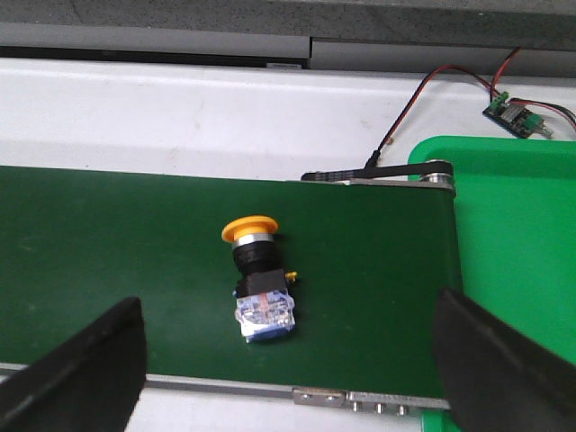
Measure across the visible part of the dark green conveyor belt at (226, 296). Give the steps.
Physical size ≈ 14.1 cm
Edge pixels: (222, 378), (232, 180)
Size in pixels = √((232 − 222)² + (378 − 180)²) = 198 px
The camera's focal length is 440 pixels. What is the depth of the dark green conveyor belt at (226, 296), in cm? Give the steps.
Distance from the camera = focal length × physical size ÷ size in pixels = 440 × 14.1 ÷ 198 = 31.3 cm
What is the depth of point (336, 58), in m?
0.482
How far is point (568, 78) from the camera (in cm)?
47.6
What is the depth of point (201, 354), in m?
0.283
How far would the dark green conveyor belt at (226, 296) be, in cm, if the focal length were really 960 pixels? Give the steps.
Distance from the camera = focal length × physical size ÷ size in pixels = 960 × 14.1 ÷ 198 = 68.4 cm
